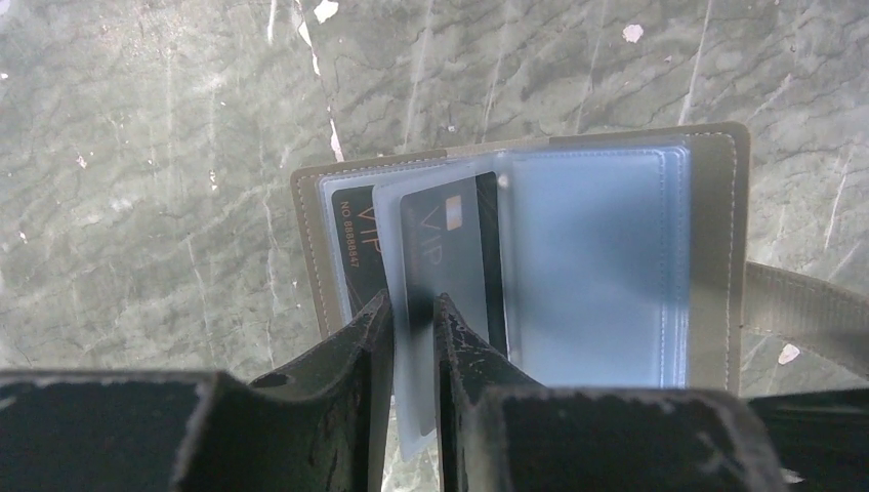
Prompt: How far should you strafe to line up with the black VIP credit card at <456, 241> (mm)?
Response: right by 14

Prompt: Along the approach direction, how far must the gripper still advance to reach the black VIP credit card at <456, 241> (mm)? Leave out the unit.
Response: 18

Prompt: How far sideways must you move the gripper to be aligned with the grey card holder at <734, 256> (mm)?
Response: right by 91

